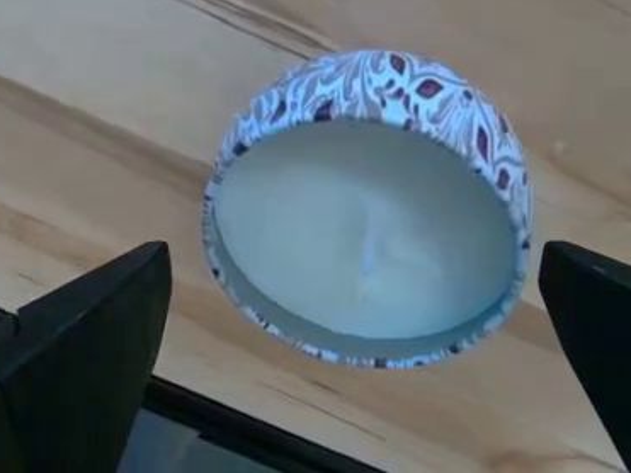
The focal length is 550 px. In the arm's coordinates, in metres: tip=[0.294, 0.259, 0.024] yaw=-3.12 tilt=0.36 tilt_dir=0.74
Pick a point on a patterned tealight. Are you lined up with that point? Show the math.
Patterned tealight: at (366, 252)
Going straight down, the gripper lands at: (369, 260)
Offset right in the image ~ -0.001 m
Offset up in the image ~ 0.001 m
Image right, in the arm's axes = (cos(yaw), sin(yaw)) = (cos(-3.12), sin(-3.12)) = (-1.000, -0.022)
Image up, in the arm's axes = (-sin(yaw), cos(yaw)) = (0.022, -1.000)
Move = offset right * image right + offset up * image up = -0.001 * (-1.000, -0.022) + 0.001 * (0.022, -1.000) = (0.001, -0.001) m
Target = tip + move = (0.294, 0.259) + (0.001, -0.001) = (0.295, 0.258) m
Distance to move = sqrt(0.001**2 + (-0.001)**2) = 0.001 m
Lined up (within 0.02 m)? 0.001 < 0.02, so yes
